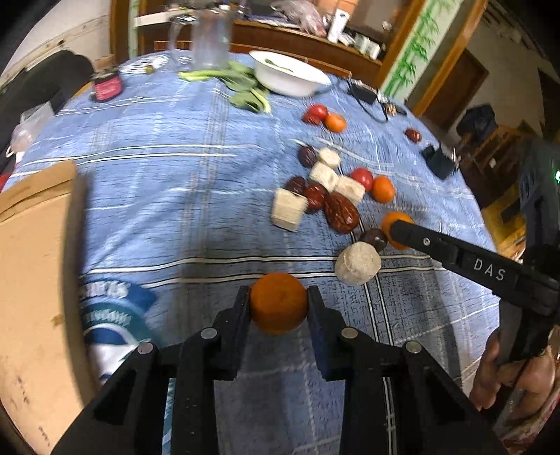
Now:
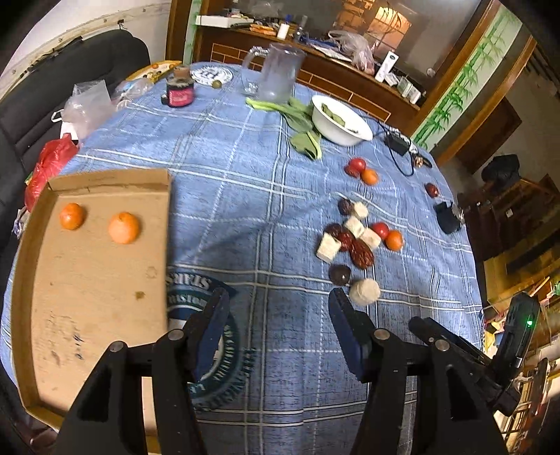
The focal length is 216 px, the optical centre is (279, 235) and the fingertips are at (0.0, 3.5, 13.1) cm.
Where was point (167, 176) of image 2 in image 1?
[75, 169]
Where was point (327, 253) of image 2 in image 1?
[289, 217]
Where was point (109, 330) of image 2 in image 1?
[37, 370]
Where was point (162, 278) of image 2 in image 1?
[70, 294]
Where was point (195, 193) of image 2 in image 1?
[111, 178]
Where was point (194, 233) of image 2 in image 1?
[107, 226]
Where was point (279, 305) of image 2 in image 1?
[224, 307]
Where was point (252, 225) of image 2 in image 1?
[174, 199]
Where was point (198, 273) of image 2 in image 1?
[111, 277]
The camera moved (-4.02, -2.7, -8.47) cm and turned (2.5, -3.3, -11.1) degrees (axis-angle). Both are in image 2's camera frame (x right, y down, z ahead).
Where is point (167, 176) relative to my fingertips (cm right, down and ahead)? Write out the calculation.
Same point in image 1: (75, 169)
Lens distortion: too large to triangulate
Estimated depth: about 22.9 cm
Right of the camera: about -13.5 cm
Down from the camera: about -7.2 cm
Offset = (right, down, depth) - fingertips = (-13.5, -7.2, 22.9) - (0.0, 3.5, 13.1) = (-13.5, -10.7, 9.8) cm
Would the fingertips close on that exact spot? no
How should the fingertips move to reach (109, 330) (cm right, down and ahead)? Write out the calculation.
Same point in image 1: (37, 370)
Lens distortion: too large to triangulate
Estimated depth: about 15.2 cm
Right of the camera: about -17.3 cm
Down from the camera: about 9.6 cm
Offset = (right, down, depth) - fingertips = (-17.3, 9.6, 15.2) - (0.0, 3.5, 13.1) = (-17.3, 6.1, 2.1) cm
Would the fingertips close on that exact spot? no
